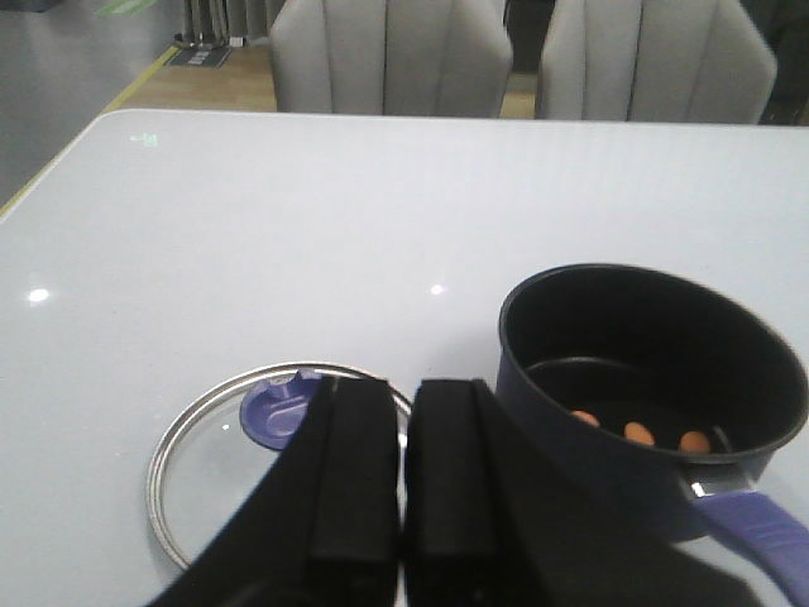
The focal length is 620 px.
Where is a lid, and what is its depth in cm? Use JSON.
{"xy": [218, 449], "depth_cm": 39.2}
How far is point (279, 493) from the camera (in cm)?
7.8
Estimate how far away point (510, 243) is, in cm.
62.5
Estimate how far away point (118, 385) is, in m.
0.43
